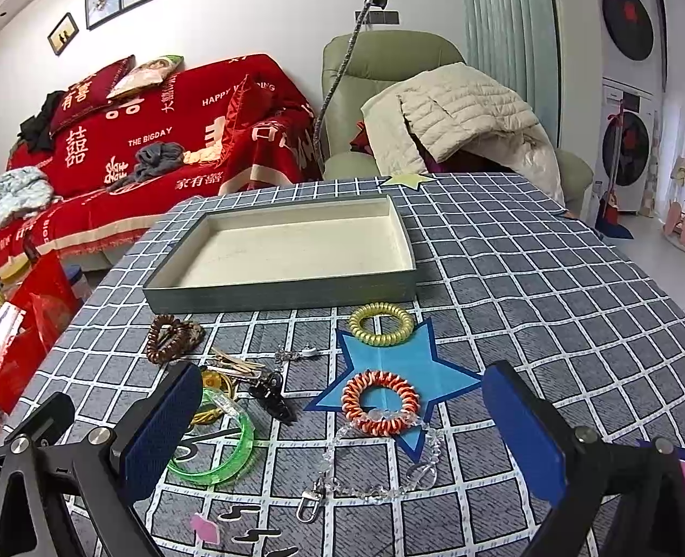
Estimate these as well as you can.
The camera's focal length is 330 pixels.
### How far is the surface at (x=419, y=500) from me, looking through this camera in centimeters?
approximately 16.1 centimeters

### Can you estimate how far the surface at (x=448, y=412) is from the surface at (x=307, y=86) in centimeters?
approximately 193.4 centimeters

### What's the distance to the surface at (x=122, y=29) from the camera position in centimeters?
approximately 138.4 centimeters

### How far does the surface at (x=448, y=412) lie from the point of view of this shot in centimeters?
approximately 21.2 centimeters

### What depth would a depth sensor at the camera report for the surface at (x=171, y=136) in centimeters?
approximately 153.1 centimeters

